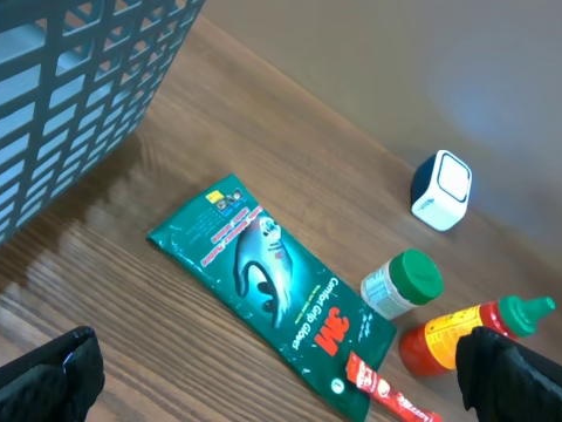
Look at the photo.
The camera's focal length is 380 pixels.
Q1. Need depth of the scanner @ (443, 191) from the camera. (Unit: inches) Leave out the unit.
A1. 26.1

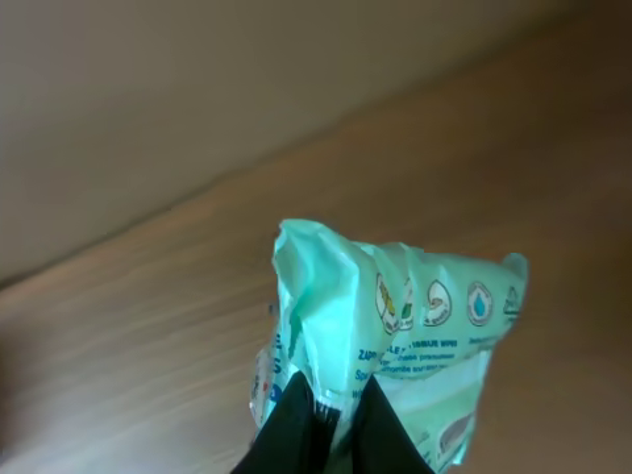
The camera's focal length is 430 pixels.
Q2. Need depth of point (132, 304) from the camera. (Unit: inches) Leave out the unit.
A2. 14.5

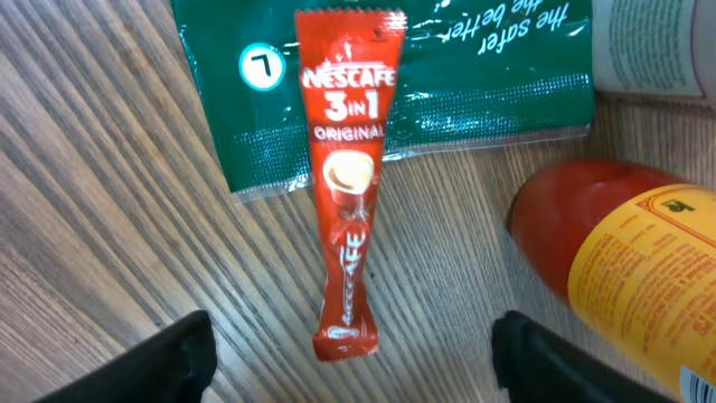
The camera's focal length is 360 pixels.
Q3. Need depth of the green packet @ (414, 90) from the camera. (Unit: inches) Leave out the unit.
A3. 5.2

